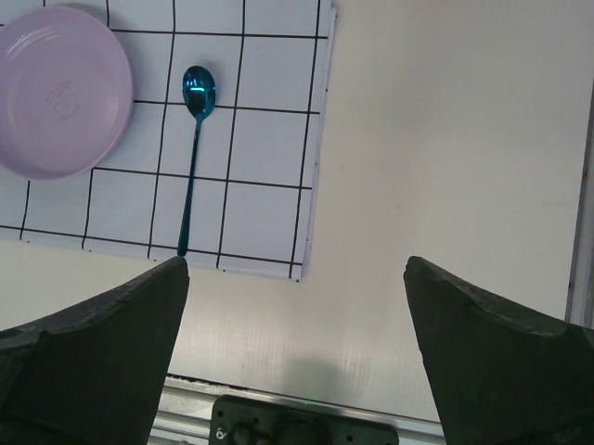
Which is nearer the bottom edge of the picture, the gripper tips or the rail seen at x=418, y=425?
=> The rail seen at x=418, y=425
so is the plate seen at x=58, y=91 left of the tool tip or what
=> Yes
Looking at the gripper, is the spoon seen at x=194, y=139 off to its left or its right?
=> Left
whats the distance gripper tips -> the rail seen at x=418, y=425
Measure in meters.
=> 0.32 m
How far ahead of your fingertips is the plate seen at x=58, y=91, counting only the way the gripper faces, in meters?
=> 0.31 m
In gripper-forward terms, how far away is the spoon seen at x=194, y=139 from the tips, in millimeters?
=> 248 mm
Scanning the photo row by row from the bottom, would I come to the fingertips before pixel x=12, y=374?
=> No
